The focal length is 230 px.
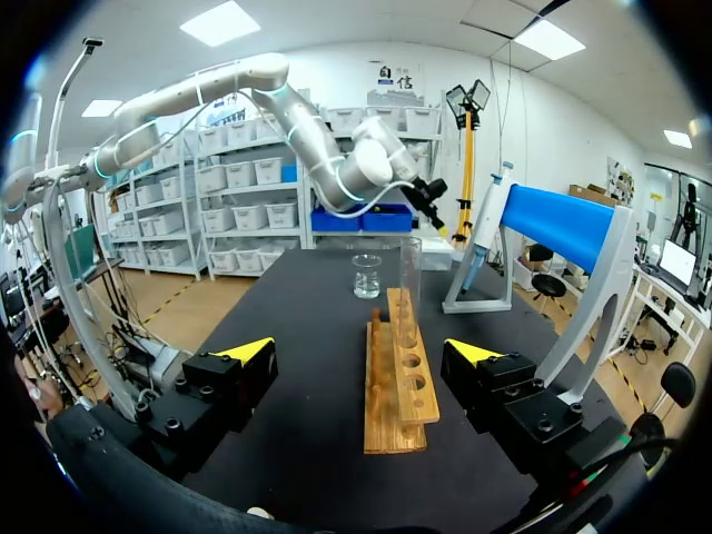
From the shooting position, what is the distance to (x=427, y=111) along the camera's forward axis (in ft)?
5.226

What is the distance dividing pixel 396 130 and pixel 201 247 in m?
2.461

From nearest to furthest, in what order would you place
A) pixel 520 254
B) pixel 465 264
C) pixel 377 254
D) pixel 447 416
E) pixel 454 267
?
pixel 447 416
pixel 465 264
pixel 454 267
pixel 377 254
pixel 520 254

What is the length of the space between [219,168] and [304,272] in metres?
1.838

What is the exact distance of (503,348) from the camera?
330 mm

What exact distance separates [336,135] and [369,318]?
5.588 ft

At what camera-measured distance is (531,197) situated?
254 mm

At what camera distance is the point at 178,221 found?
7.623 ft

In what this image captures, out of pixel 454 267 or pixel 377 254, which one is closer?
pixel 454 267

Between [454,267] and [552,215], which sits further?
[454,267]

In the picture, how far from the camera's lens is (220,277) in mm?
2287

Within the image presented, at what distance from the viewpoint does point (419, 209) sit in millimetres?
618

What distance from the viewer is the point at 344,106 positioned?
203.7 centimetres

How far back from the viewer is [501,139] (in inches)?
79.40

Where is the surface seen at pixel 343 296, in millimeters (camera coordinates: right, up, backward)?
(-39, -82, -528)

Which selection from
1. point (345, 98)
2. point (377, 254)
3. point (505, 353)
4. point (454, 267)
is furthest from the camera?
point (345, 98)

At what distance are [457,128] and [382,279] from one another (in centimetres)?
210.2

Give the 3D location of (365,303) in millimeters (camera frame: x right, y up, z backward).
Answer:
(10, -92, -499)

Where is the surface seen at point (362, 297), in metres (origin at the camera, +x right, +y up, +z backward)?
(0.003, -0.083, -0.514)

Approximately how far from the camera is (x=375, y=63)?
1830 millimetres

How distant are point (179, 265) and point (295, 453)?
3079 mm

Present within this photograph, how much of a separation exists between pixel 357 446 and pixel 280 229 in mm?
2019

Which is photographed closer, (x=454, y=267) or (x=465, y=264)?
(x=465, y=264)
